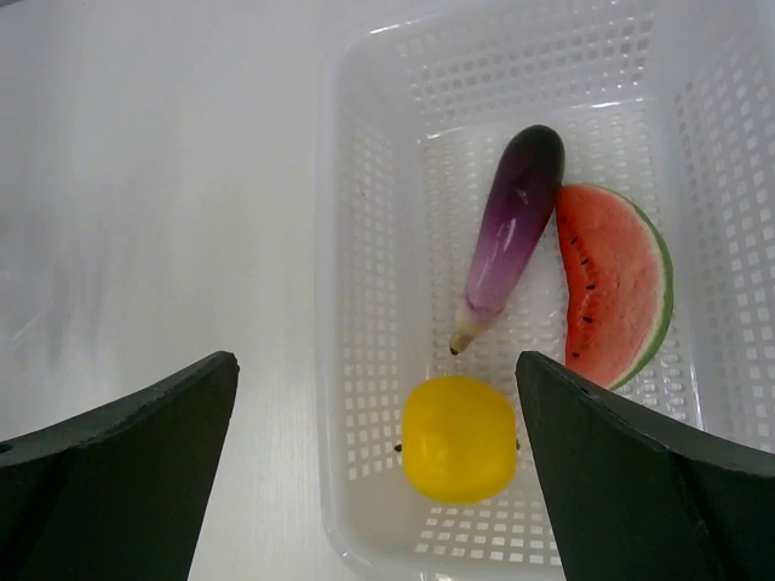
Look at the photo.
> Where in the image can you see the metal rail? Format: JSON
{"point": null}
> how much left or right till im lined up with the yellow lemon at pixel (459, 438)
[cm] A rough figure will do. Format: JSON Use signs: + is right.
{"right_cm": 5}
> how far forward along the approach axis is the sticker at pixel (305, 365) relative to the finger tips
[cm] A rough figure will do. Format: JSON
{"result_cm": null}
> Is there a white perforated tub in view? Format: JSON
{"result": true}
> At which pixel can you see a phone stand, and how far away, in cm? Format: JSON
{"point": null, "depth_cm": null}
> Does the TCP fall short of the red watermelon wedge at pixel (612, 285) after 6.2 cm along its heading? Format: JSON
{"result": true}
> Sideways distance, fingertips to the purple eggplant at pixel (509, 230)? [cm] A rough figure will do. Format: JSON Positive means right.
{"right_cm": 9}
